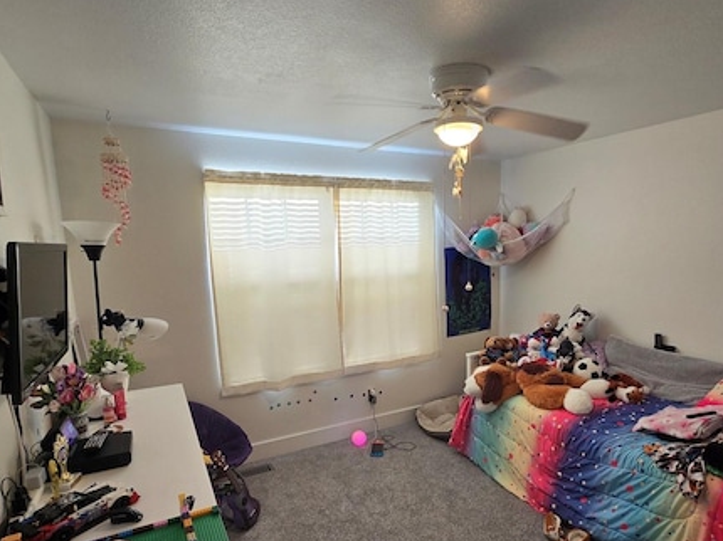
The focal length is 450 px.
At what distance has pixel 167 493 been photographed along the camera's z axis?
1.40 metres

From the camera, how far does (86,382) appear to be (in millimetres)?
1794

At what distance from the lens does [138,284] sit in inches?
116

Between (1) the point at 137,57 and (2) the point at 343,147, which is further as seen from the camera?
(2) the point at 343,147

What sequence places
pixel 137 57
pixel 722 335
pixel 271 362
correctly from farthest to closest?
1. pixel 271 362
2. pixel 722 335
3. pixel 137 57

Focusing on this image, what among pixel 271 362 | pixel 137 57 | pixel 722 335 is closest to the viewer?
pixel 137 57

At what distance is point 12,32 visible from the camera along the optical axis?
1686mm

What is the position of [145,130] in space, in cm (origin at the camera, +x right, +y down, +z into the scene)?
(-128, -82, 295)

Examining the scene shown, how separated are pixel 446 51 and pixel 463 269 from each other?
2392 millimetres

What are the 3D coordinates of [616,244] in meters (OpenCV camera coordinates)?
(1.80, -0.18, 3.05)

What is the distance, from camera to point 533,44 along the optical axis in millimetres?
1668

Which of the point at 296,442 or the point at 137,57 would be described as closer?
the point at 137,57

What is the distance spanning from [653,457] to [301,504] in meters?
1.94

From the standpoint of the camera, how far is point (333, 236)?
11.1 feet

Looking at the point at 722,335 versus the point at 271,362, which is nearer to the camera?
the point at 722,335

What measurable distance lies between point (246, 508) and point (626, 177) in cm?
318

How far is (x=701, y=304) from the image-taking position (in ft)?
8.36

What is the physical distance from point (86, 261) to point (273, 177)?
3.99 ft

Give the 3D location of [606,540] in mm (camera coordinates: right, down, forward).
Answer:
(1215, 1340, 1994)

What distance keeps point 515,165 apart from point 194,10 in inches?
118

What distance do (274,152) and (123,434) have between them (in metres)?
2.07

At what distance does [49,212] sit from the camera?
98.1 inches

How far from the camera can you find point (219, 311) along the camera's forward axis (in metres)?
3.09
